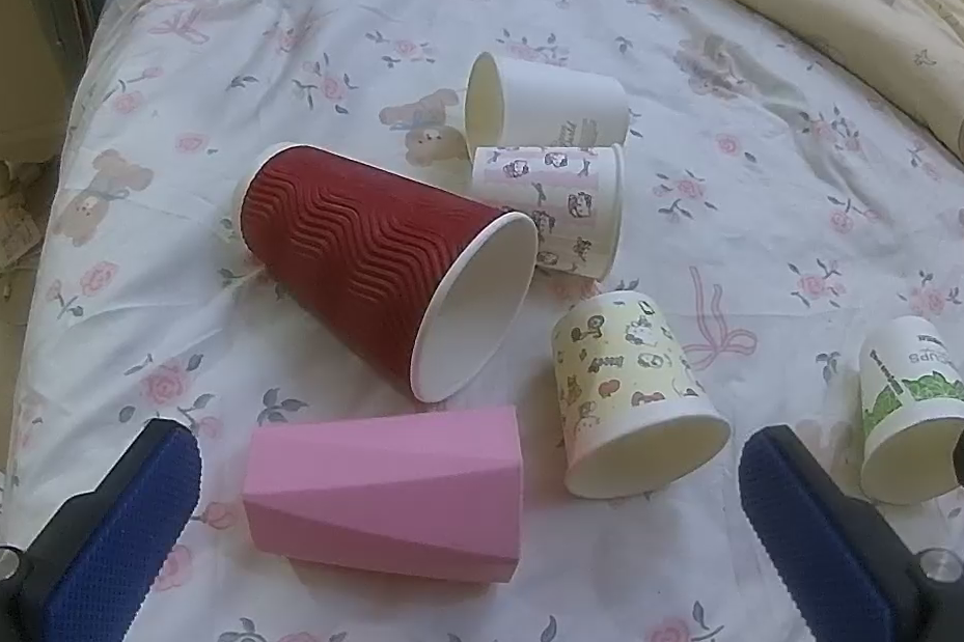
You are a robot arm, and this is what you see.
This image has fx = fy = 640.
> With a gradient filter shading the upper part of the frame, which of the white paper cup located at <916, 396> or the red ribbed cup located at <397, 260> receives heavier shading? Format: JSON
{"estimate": "the red ribbed cup"}
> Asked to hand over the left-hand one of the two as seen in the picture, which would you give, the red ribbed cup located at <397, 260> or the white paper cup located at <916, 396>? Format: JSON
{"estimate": "the red ribbed cup"}
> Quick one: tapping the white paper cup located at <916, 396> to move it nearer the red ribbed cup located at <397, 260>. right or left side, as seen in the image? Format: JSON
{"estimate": "right"}
